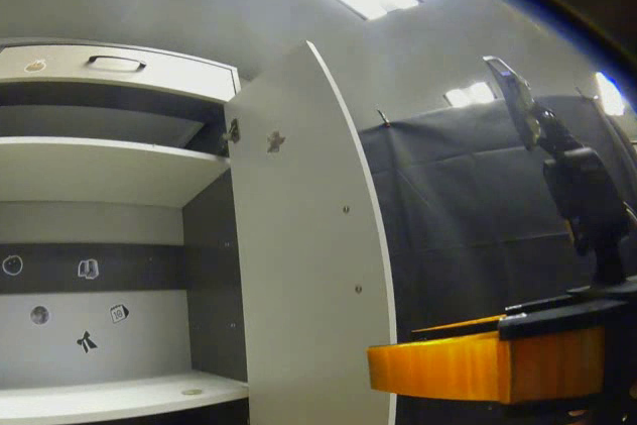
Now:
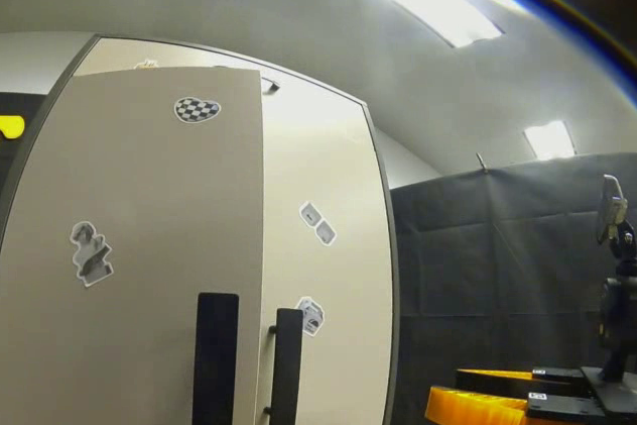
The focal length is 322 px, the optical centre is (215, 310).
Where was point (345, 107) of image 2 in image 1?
[218, 75]
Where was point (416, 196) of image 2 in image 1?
hidden
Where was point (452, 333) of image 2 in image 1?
hidden
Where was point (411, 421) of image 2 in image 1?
hidden
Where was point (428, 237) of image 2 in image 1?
hidden
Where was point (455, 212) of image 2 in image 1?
hidden
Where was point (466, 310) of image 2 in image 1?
hidden
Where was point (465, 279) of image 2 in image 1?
hidden
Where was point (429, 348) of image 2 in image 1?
hidden
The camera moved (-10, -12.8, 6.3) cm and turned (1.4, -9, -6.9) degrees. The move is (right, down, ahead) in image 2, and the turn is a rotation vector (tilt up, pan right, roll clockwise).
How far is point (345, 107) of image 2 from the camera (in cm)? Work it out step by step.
Match in image 1: (218, 75)
Lens distortion: too large to triangulate
Depth ~ 43.9 cm
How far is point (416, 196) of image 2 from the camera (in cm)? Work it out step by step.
Match in image 1: hidden, so can't triangulate
Depth ~ 104.1 cm
